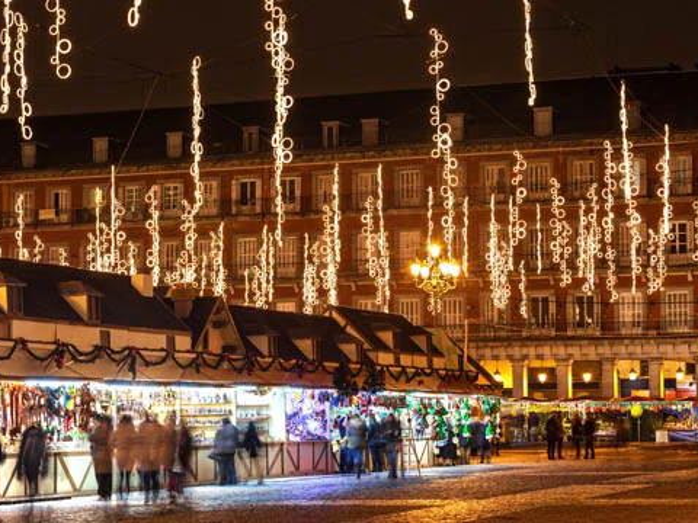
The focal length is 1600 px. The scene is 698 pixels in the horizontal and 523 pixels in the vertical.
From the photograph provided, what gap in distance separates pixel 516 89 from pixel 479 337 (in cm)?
1151

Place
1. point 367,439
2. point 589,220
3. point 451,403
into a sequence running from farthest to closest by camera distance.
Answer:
point 589,220
point 451,403
point 367,439

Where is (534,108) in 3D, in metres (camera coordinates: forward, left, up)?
(70.53, -8.17, 6.76)

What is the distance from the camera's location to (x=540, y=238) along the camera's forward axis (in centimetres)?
6784

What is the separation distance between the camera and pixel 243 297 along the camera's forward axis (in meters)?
71.6

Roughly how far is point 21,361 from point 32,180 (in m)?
48.4

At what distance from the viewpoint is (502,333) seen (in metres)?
69.2

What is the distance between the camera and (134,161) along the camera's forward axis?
238 ft

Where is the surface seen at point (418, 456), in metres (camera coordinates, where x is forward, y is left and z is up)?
(37.11, -1.60, -4.54)

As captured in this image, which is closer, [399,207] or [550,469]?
[550,469]

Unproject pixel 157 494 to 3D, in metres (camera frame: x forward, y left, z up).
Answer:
(26.28, 3.15, -3.84)

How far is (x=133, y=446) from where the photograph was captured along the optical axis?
26228mm

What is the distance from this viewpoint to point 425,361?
41.8 meters

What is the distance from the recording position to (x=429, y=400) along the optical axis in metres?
40.8

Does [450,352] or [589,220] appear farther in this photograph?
[589,220]

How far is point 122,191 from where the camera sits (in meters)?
72.9

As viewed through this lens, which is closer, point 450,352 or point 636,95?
point 450,352

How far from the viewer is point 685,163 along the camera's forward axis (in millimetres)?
66594

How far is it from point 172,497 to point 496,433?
920 inches

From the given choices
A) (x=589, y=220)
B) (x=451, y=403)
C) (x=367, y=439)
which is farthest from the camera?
(x=589, y=220)

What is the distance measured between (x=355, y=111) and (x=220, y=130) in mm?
6405

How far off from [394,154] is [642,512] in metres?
49.4

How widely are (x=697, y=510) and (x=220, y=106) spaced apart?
187 feet
